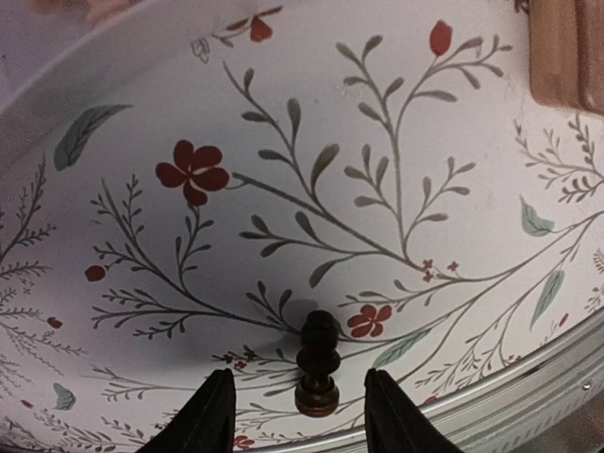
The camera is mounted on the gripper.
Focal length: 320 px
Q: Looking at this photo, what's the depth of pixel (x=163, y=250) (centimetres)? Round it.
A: 9 cm.
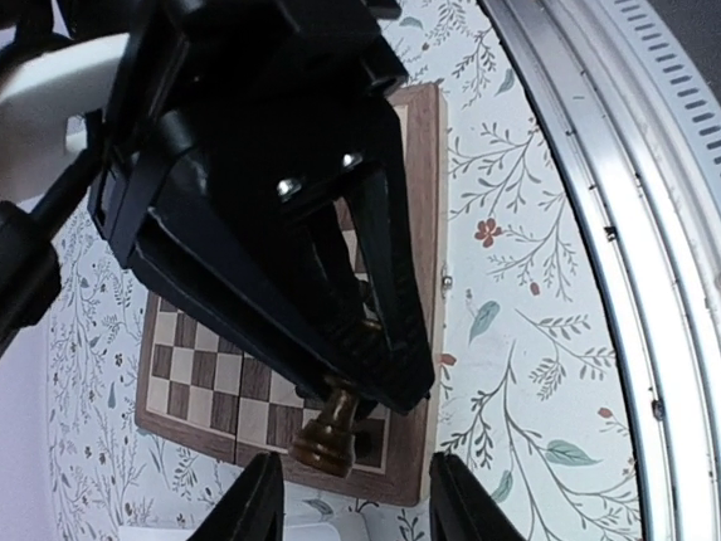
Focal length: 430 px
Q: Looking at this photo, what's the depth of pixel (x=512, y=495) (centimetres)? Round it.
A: 22 cm.
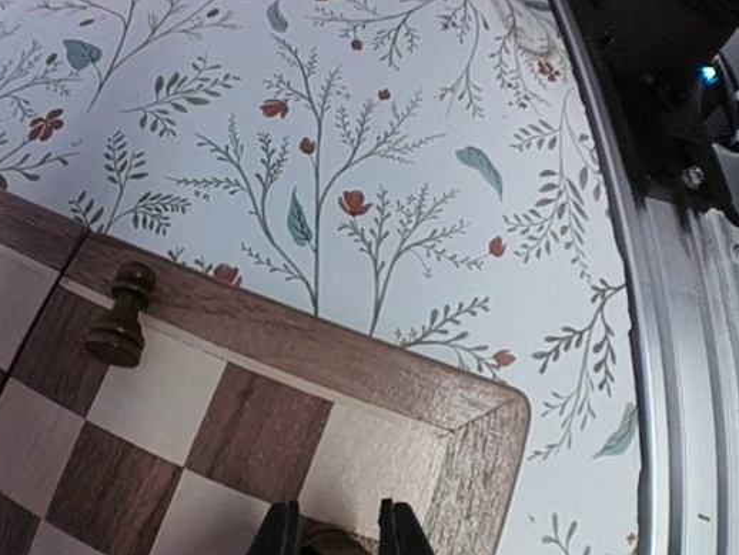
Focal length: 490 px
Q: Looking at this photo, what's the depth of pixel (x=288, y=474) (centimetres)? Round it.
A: 11 cm.
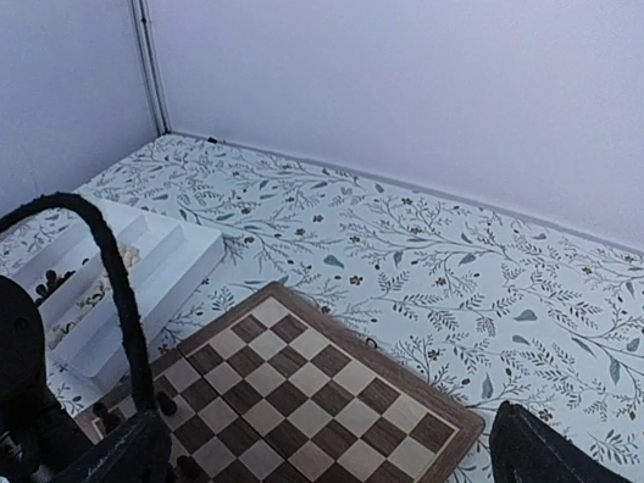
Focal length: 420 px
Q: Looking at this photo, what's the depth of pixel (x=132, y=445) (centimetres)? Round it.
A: 8 cm.
